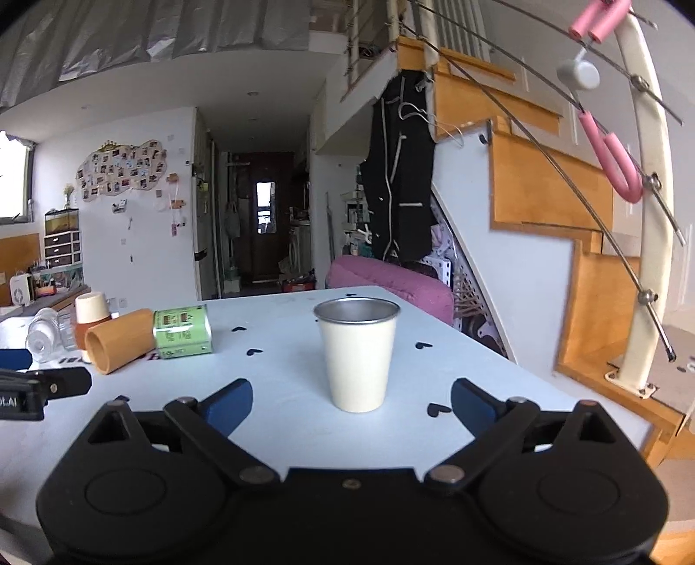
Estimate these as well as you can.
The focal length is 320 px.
quick check: the spot at (285, 210) or the spot at (126, 324) closer to cam?
=> The spot at (126, 324).
For the spot at (519, 381) and the spot at (437, 502), which is farther from the camera?
=> The spot at (519, 381).
Would you say the spot at (218, 151) or the spot at (378, 463) is farther from the camera?
=> The spot at (218, 151).
